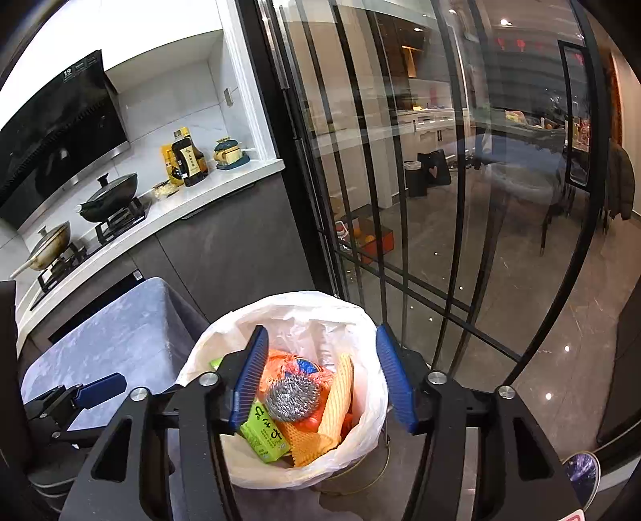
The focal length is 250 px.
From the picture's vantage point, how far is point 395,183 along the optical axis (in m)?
0.55

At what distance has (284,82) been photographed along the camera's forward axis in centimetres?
72.1

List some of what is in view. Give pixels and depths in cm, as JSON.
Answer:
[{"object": "orange wrapper", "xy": [280, 362], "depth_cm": 38.6}, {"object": "green carton", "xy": [266, 431], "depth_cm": 28.5}, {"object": "cloth-covered table", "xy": [119, 336], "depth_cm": 34.0}, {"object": "steel scouring ball", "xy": [292, 397], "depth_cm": 30.5}, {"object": "white bag", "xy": [360, 320], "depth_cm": 27.9}]

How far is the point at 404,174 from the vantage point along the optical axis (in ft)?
1.66

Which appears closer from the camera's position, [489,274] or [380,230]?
[489,274]

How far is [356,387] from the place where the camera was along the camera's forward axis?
0.29m

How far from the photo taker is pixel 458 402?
6.0 cm

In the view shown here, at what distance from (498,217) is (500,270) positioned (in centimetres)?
11.7

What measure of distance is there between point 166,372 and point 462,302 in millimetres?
633

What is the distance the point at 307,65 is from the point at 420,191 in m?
0.50

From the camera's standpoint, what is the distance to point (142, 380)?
0.852 ft

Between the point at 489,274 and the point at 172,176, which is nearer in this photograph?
the point at 489,274

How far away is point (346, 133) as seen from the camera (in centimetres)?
58.5

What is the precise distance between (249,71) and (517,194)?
0.94 m

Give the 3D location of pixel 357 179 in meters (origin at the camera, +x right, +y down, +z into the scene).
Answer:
(0.100, -0.250, 0.655)

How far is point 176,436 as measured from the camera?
0.20 meters

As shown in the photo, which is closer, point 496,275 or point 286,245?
point 496,275

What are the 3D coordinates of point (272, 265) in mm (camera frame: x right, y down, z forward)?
(-208, -17, 1029)
